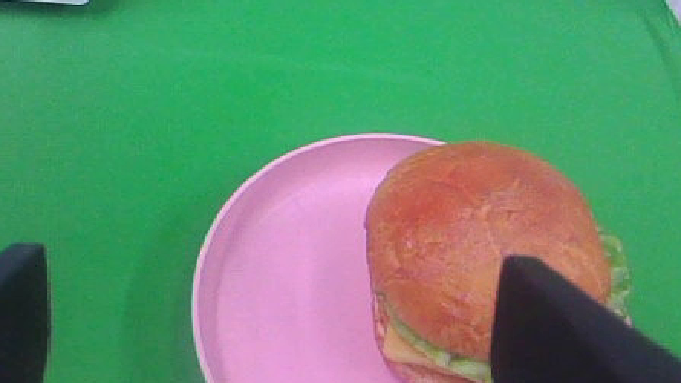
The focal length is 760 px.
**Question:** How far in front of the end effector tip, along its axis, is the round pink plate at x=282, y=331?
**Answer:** 8 inches

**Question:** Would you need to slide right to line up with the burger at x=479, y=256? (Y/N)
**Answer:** Y

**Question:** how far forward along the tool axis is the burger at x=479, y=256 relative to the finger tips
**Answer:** 6 inches

